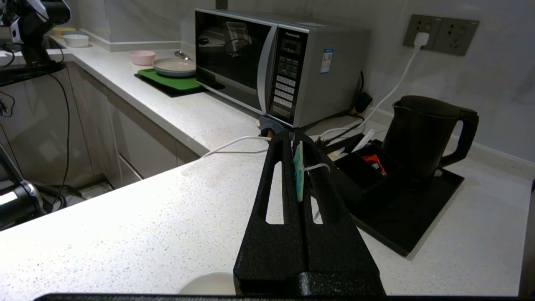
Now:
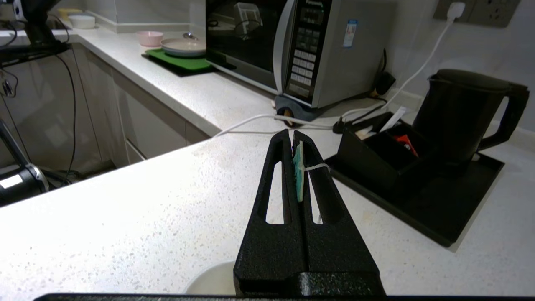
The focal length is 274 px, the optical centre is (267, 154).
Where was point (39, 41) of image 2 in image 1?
[35, 62]
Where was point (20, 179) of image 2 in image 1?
[14, 196]
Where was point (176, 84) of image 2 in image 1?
[167, 104]
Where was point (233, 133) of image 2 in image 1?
[220, 154]
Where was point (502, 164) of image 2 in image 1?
[462, 178]
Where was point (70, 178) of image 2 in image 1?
[62, 193]
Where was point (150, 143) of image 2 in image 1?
[143, 159]
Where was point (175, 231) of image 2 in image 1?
[166, 247]
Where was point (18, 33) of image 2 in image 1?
[15, 54]
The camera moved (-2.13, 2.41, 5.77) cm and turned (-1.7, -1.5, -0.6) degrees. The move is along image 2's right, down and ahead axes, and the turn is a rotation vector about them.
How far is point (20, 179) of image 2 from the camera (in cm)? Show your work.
Same point in image 1: (14, 196)
Lens distortion: small
Corrected for the turn = (14, 196) rotated by (1.7, 1.5, 0.6) degrees = (28, 184)
Parallax in x = 28 - 20 = 8 px, too small to triangulate
Depth: about 93.5 cm
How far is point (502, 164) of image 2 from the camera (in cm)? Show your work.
Same point in image 1: (462, 178)
Lens distortion: small
Corrected for the turn = (462, 178) rotated by (1.7, 1.5, 0.6) degrees = (472, 172)
Parallax in x = 472 - 502 = -30 px
Pixels from centre = 472 - 267 = 205 px
Depth = (focal length * move right - pixels from centre * move ahead) / parallax = (274 * (-2.13) - 205 * 5.77) / (-30) = (-583.62 - 1182.85) / (-30) = -1766.47 / (-30) = 58.9 cm
